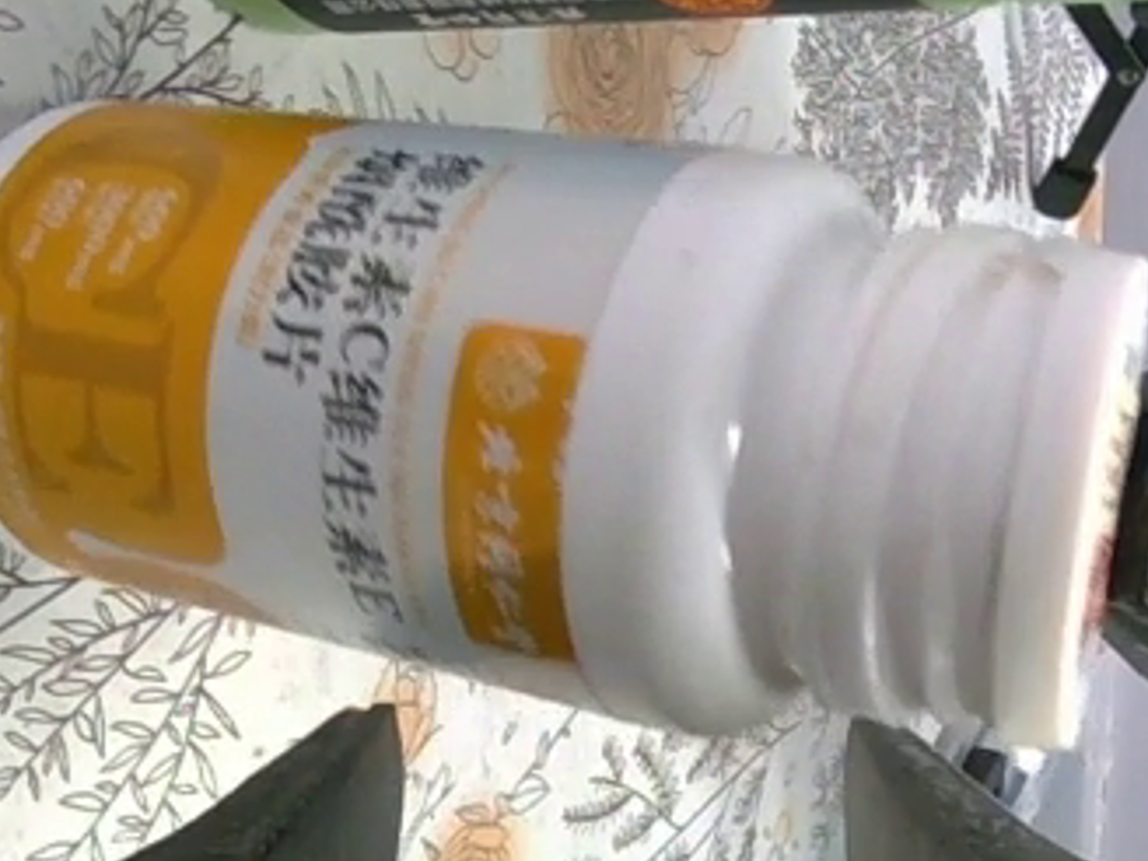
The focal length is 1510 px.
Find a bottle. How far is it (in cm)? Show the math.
Pixel: (533, 411)
Edges: (477, 672), (563, 137)
Size in pixels = sqrt((563 - 477)**2 + (672 - 137)**2) = 542 px
Physical size ~ 4.3 cm
Depth = focal length * physical size / size in pixels = 1510 * 4.3 / 542 = 12.0 cm
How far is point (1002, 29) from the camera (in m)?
0.447
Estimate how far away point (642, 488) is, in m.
0.107
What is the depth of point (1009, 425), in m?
0.103
